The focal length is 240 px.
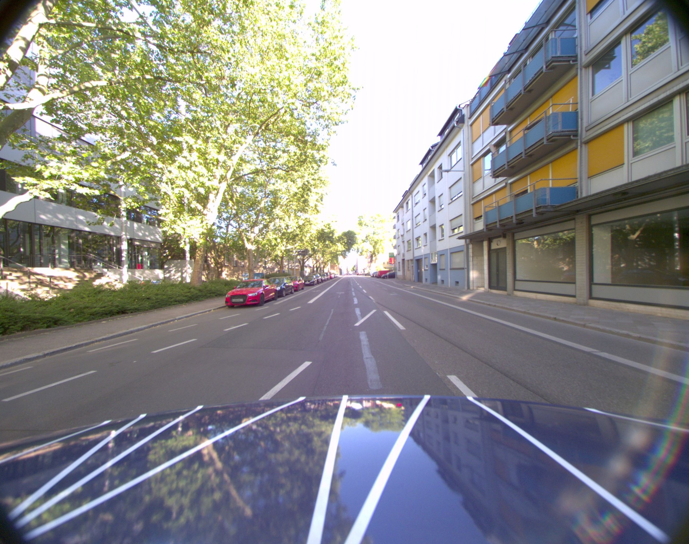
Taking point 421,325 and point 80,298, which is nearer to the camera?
point 421,325

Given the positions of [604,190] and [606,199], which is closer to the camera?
[606,199]

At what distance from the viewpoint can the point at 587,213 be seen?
345 inches

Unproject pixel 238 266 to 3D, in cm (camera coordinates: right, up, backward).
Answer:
(-2330, 174, -5230)

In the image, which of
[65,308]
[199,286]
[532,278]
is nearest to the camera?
[65,308]

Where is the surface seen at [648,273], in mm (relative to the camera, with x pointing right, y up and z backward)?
(15964, 67, -12762)

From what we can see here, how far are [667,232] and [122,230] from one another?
35.0 metres

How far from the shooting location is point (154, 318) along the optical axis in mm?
9771

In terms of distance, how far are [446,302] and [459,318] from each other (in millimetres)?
4787

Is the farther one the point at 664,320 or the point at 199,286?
the point at 199,286

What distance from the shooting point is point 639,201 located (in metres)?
7.09

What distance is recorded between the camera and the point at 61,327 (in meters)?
7.34

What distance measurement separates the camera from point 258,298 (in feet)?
40.1

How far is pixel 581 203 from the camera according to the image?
8011 mm

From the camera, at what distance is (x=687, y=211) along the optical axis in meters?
6.21

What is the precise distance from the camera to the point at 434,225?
24.7 m

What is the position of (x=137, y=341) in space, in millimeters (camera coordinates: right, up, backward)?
(-5938, -1900, -6882)

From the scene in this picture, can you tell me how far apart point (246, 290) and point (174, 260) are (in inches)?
1273

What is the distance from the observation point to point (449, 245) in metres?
20.8

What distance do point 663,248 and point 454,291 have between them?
1040cm

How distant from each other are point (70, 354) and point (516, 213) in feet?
50.3

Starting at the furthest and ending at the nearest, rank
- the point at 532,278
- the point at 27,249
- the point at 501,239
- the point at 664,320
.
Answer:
1. the point at 27,249
2. the point at 501,239
3. the point at 532,278
4. the point at 664,320

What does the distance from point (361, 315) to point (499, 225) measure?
8.09 metres
